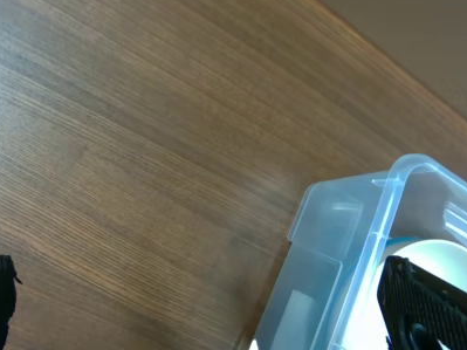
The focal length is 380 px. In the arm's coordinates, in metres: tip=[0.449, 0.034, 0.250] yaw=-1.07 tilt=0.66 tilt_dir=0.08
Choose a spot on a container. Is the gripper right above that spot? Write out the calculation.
Container: at (411, 201)
Spot straight below the gripper: (109, 215)
Gap right in the picture ≈ 0.255 m
Gap up in the picture ≈ 0.014 m
Picture right, in the arm's axes = (cos(yaw), sin(yaw)) = (cos(-1.07), sin(-1.07)) = (0.480, -0.877)
Picture up, in the arm's axes = (-sin(yaw), cos(yaw)) = (0.877, 0.480)
Move = gap right * picture right + gap up * picture up = 0.255 * (0.480, -0.877) + 0.014 * (0.877, 0.480) = (0.135, -0.217) m
Goal = tip + move = (0.449, 0.034) + (0.135, -0.217) = (0.584, -0.183) m
Distance to move = sqrt(0.135^2 + (-0.217)^2) = 0.256 m
Lined up (within 0.02 m)? 0.256 >= 0.02, so no
